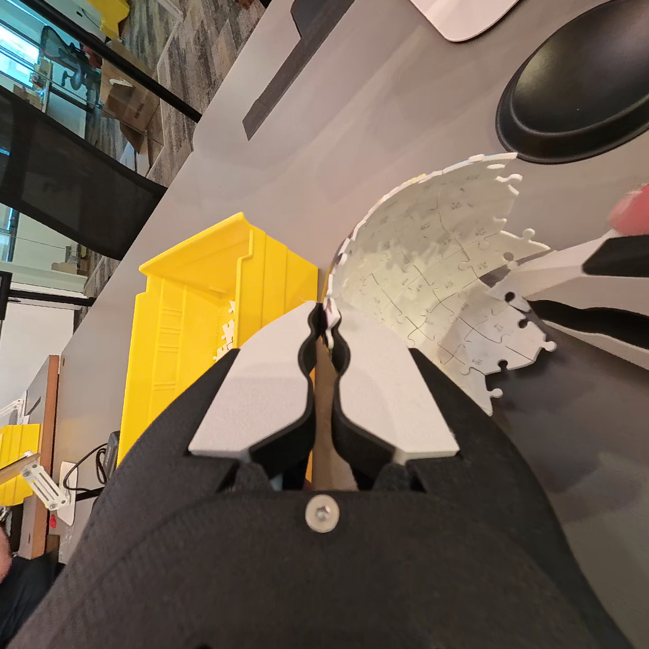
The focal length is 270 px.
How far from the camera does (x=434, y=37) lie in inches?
9.11

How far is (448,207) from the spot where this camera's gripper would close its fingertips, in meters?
0.088

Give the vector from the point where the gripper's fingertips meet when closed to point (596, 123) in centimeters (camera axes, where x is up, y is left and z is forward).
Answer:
(10.1, -15.0, 0.7)

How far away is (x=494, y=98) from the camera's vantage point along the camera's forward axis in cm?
19.6

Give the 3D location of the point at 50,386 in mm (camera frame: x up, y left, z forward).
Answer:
(-264, 1160, 1153)

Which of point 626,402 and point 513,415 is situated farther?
point 513,415

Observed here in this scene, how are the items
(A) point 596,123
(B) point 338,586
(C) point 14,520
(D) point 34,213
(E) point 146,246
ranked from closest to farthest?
(B) point 338,586 → (A) point 596,123 → (E) point 146,246 → (D) point 34,213 → (C) point 14,520

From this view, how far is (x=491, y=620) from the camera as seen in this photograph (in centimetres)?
3.8

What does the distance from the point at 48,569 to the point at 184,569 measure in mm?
1769

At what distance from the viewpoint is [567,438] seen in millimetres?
152

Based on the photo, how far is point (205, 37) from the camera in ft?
7.582

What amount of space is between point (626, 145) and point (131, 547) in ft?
0.861

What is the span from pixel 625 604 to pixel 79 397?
1.223 m

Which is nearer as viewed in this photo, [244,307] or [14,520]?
[244,307]

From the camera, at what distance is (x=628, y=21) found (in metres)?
0.146

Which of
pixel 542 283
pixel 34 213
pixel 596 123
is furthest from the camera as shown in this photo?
pixel 34 213

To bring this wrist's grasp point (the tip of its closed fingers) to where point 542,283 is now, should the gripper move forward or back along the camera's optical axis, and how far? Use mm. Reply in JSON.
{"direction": "back", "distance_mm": 21}

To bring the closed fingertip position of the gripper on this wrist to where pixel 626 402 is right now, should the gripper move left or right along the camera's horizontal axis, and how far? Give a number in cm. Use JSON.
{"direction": "right", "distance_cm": 15.5}

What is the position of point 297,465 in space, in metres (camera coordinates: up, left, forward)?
(-0.129, 0.025, 0.248)

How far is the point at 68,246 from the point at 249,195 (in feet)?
18.618

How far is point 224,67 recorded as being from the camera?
6.633 ft

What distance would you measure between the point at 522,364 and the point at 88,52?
6504mm

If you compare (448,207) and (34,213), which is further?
(34,213)

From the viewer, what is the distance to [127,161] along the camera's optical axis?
3.301 m

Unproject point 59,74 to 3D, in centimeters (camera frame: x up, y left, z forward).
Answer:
(386.3, 408.2, 420.2)

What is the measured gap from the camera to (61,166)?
0.791m

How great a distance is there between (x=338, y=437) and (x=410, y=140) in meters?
0.259
